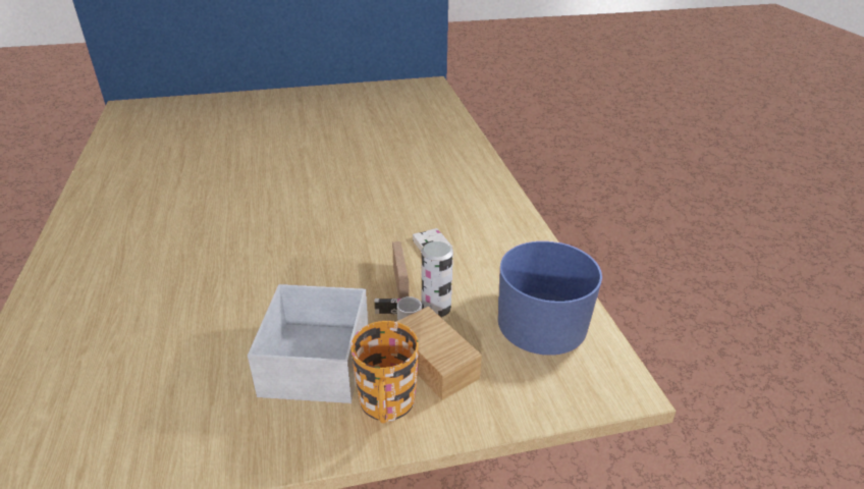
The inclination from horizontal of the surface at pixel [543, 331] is 87 deg.
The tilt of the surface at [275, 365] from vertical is 0 deg.
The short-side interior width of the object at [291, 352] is 139 mm.
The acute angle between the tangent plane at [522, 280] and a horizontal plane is 87 deg.
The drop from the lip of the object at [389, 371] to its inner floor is 110 mm.
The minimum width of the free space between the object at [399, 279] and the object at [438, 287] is 23 mm.
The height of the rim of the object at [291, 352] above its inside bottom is 86 mm.
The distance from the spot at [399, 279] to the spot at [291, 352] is 220 mm.
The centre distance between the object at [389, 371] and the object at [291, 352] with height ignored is 143 mm.
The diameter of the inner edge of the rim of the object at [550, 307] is 160 mm.
